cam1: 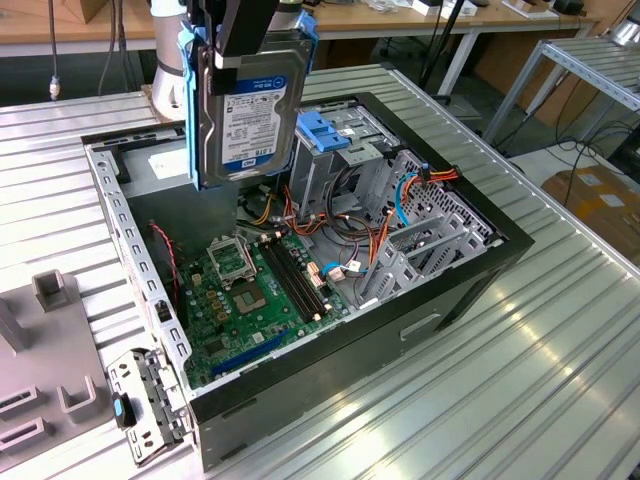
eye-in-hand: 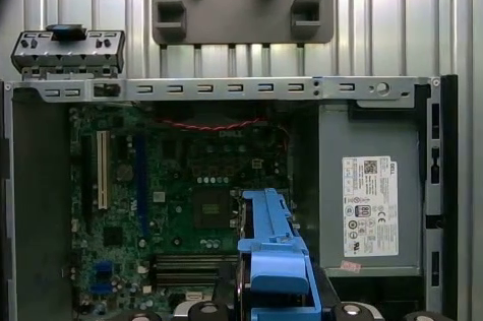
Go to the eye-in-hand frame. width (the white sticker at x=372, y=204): 4 centimeters
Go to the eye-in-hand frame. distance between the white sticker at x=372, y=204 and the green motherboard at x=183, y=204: 22 centimeters
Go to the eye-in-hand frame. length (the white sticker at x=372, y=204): 8 centimeters
